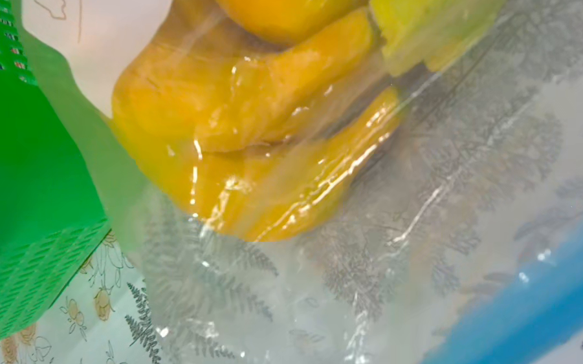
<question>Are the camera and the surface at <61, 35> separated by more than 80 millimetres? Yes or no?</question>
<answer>yes</answer>
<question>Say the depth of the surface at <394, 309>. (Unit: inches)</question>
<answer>around 6.1 inches</answer>
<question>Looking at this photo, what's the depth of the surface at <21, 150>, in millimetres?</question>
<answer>around 197 millimetres</answer>
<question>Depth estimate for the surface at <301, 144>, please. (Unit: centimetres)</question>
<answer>around 15.3 centimetres</answer>
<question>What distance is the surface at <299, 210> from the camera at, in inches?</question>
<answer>around 6.3 inches</answer>
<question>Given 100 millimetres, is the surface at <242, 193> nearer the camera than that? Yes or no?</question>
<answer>no</answer>
